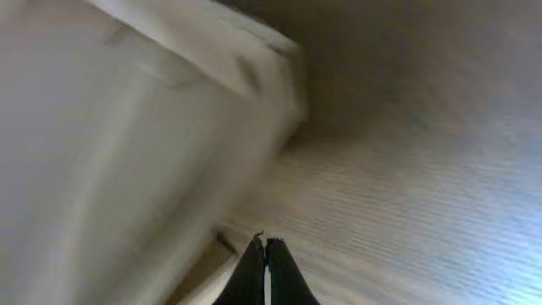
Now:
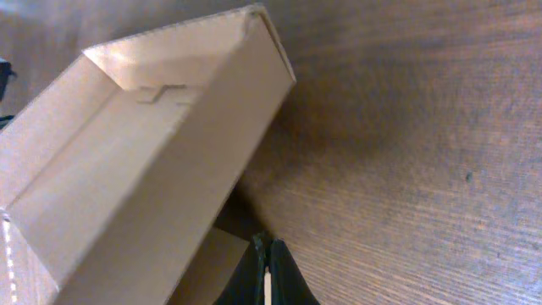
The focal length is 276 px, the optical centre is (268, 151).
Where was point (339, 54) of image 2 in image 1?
out of view
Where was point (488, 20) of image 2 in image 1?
out of view
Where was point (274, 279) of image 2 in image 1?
on the gripper
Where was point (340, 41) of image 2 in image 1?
out of view
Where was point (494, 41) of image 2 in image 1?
out of view
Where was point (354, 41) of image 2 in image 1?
out of view
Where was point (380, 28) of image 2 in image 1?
out of view
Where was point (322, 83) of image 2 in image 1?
out of view
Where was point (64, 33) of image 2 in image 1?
out of view
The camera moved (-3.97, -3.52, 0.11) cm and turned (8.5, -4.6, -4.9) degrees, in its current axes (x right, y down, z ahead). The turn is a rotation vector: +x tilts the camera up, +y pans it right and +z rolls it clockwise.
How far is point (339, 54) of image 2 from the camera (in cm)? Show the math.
Same point in image 1: out of view, so can't triangulate
Depth by eye ≈ 13.8 cm
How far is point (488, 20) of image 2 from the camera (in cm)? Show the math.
Same point in image 1: out of view, so can't triangulate
Depth by eye ≈ 10.1 cm
